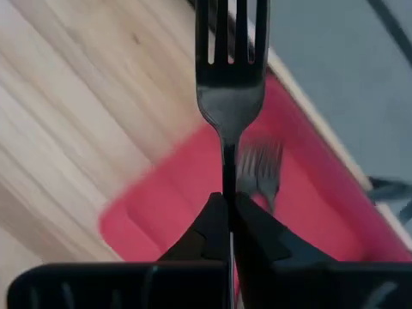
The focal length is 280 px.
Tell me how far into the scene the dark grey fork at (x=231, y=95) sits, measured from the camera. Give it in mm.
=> about 98 millimeters
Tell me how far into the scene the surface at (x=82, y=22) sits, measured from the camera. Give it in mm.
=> about 267 millimeters
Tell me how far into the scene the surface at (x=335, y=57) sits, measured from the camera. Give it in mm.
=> about 1195 millimeters
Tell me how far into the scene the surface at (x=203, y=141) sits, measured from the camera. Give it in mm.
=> about 290 millimeters
